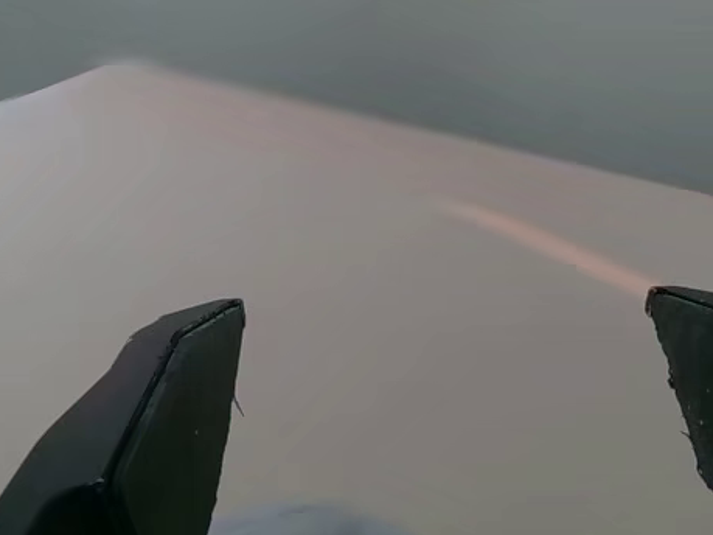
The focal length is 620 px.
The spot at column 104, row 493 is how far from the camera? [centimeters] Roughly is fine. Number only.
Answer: 6
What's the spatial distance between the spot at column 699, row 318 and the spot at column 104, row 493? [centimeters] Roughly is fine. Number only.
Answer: 8
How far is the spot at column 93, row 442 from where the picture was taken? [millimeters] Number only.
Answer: 65
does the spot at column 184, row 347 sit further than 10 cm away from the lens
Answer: Nope
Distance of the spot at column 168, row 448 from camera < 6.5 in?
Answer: Yep
